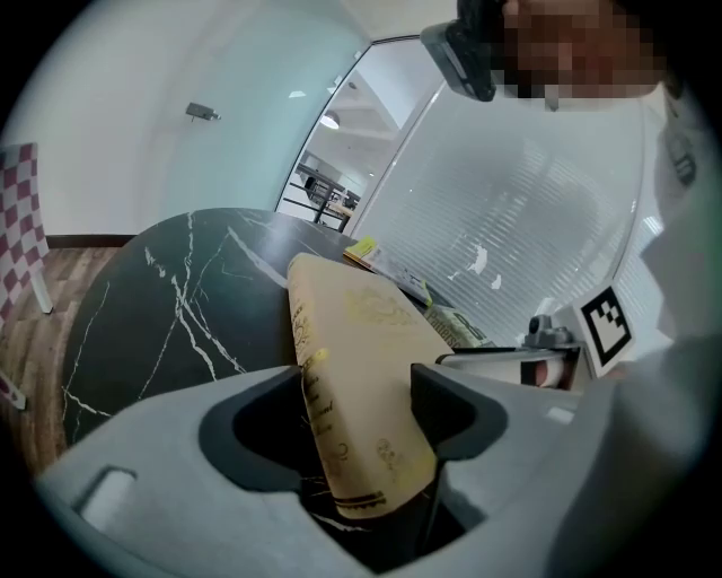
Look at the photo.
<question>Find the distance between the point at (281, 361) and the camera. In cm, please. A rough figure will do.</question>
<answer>12 centimetres.</answer>
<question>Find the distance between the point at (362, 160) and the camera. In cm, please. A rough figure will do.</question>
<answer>299 centimetres.</answer>
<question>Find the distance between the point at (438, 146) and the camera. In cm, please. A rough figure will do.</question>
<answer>60 centimetres.</answer>
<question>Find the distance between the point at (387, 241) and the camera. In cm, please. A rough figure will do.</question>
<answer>77 centimetres.</answer>
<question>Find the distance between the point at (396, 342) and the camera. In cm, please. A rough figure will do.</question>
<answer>13 centimetres.</answer>
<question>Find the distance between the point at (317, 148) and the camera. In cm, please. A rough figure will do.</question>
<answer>286 centimetres.</answer>
